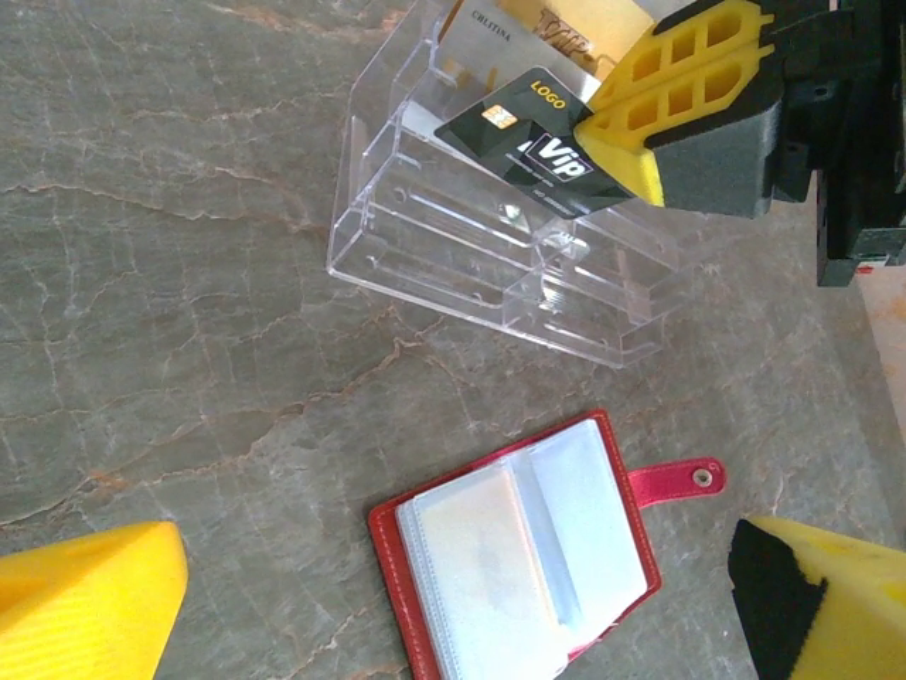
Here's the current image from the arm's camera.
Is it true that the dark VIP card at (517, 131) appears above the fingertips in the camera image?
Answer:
Yes
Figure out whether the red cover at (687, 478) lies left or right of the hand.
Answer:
Right
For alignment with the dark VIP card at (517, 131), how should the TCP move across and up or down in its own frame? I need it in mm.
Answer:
Right 23 mm, then up 53 mm
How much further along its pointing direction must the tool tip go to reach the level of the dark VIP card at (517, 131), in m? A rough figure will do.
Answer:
About 0.15 m
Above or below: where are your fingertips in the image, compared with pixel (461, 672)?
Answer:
Above
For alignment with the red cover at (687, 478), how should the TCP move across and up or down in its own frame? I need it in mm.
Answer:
Right 131 mm, then down 132 mm
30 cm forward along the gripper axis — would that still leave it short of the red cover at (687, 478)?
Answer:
No
